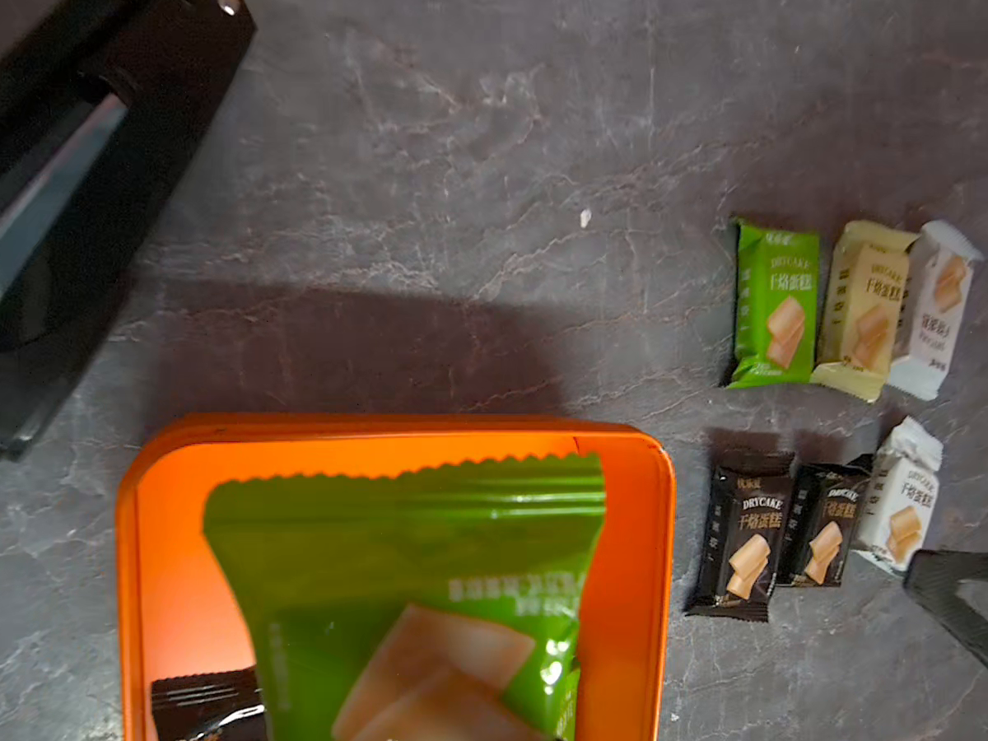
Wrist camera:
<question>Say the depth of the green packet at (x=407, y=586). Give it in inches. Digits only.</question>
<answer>2.7</answer>
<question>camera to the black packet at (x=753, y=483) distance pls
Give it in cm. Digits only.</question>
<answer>28.0</answer>
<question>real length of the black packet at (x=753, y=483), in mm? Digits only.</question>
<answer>81</answer>
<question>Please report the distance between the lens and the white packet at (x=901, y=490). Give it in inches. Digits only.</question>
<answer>12.9</answer>
